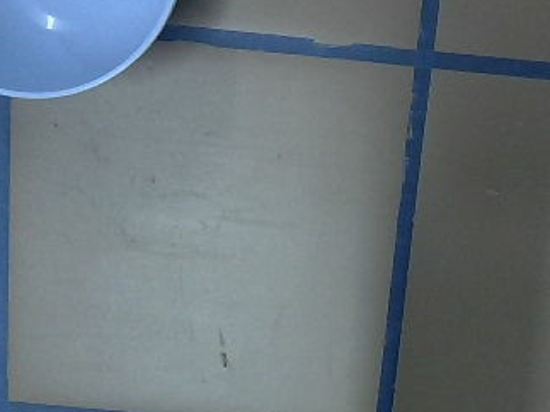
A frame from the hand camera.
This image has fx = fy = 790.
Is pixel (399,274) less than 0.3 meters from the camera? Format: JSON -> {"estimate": false}
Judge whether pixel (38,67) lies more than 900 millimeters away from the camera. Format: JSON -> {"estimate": false}
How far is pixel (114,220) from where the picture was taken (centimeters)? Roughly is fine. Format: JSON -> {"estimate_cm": 49}
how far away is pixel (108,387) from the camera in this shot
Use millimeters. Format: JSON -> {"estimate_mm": 507}
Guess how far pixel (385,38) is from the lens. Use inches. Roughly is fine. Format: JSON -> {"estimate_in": 18}
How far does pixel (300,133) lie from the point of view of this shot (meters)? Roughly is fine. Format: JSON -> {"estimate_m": 0.47}
